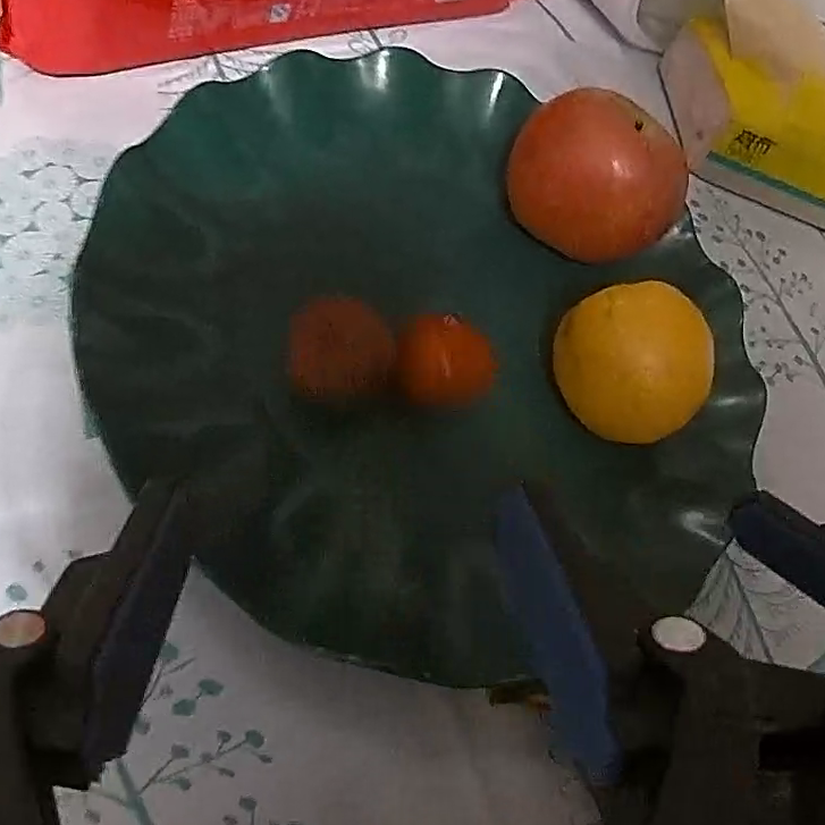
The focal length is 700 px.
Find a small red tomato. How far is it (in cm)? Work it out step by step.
Location: (444, 359)
Edge pixels: (396, 361), (496, 361)
Apparent size = 496 − 396 = 100 px
Real size ≈ 2.9 cm
Distance = focal length × real size ÷ apparent size = 700 × 2.9 ÷ 100 = 20.3 cm
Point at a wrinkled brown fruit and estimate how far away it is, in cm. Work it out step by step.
Location: (339, 347)
Edge pixels: (287, 351), (397, 351)
Apparent size = 397 − 287 = 110 px
Real size ≈ 3.1 cm
Distance = focal length × real size ÷ apparent size = 700 × 3.1 ÷ 110 = 19.7 cm
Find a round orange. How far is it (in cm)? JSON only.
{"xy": [634, 361], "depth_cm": 19.8}
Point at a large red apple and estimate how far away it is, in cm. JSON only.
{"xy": [597, 174], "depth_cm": 22.9}
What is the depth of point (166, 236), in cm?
22.4
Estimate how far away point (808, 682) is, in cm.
6.6
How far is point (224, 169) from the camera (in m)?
0.245
